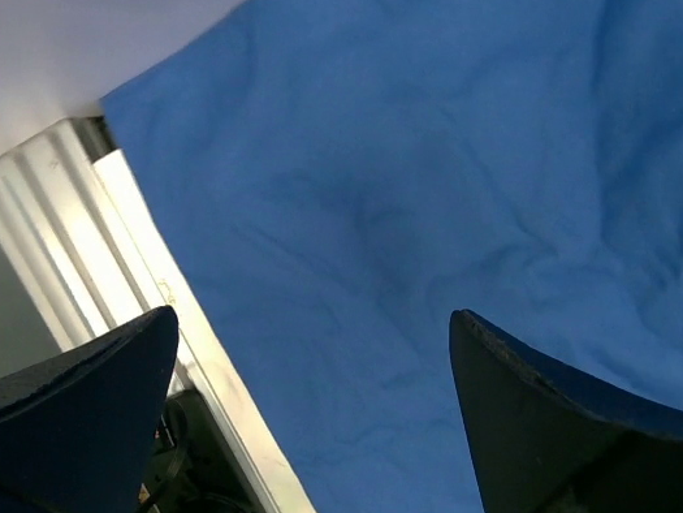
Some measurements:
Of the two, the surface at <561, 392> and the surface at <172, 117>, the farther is the surface at <172, 117>.
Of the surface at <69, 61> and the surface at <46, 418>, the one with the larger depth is the surface at <69, 61>.
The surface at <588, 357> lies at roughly 30 cm from the camera.
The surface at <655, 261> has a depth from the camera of 29 cm.
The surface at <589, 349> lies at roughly 30 cm from the camera.
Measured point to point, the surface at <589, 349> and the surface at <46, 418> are 30 cm apart.
